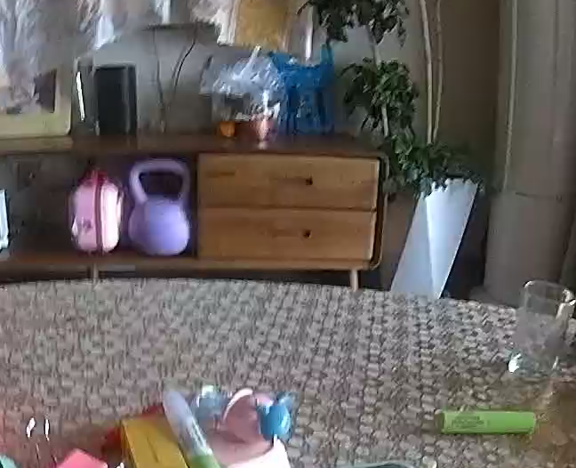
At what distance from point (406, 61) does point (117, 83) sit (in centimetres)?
87.6

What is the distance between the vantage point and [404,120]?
1977mm

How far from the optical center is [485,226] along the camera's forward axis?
2.140 metres

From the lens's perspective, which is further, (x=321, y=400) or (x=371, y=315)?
(x=371, y=315)

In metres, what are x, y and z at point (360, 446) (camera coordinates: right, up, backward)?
(0.056, -0.150, -0.463)

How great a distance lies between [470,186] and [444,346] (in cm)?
141.1

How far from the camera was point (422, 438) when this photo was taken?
18.84 inches

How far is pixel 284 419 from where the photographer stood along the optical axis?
0.404 m

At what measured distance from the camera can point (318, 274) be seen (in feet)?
6.867

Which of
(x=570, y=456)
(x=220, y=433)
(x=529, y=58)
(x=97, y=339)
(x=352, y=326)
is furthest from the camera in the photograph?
(x=529, y=58)

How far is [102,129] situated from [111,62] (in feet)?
0.727

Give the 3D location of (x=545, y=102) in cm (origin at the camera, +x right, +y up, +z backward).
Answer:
(75.1, 39.2, -179.3)

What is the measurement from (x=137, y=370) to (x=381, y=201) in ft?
4.611

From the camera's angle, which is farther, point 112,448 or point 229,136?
point 229,136

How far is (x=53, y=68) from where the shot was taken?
1893 mm

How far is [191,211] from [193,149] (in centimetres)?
17.8

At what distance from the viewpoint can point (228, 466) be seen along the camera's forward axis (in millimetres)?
389

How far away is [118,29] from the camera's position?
74.21 inches

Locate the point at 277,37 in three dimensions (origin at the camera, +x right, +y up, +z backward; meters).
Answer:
(-0.011, 0.585, -1.930)

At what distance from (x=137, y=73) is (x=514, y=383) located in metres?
1.736

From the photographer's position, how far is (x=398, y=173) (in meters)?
1.838

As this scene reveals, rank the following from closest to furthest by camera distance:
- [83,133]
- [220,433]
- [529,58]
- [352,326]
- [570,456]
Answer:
1. [220,433]
2. [570,456]
3. [352,326]
4. [529,58]
5. [83,133]

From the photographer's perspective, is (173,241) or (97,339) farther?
(173,241)
